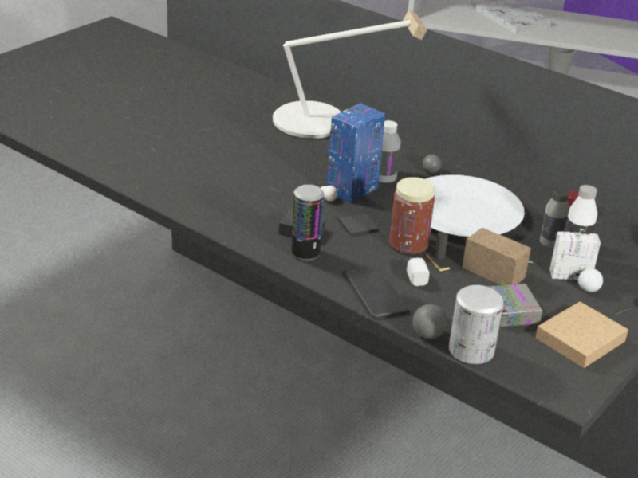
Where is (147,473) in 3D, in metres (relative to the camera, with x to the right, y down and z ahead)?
(-0.426, 0.585, 2.686)

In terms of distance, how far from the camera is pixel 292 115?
7.945ft

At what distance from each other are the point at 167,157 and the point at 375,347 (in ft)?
3.573

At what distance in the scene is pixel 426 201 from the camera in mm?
1945

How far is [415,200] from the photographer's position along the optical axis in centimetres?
193.8

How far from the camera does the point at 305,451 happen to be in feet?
9.132

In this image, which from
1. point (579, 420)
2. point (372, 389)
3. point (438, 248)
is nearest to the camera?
point (579, 420)

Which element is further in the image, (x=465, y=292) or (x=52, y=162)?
(x=52, y=162)

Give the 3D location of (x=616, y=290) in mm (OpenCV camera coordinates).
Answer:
(537, 93, 1943)

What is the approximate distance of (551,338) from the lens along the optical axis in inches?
70.12

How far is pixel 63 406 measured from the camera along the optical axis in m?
2.873

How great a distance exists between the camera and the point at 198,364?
120.15 inches

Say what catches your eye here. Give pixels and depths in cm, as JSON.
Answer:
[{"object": "box", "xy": [573, 254], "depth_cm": 193.4}]

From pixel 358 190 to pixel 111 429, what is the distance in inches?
42.60

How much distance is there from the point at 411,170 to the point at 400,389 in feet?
3.039

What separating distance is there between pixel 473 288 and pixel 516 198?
1.587ft

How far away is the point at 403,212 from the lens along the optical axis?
6.417ft

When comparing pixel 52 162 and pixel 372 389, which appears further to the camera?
pixel 372 389
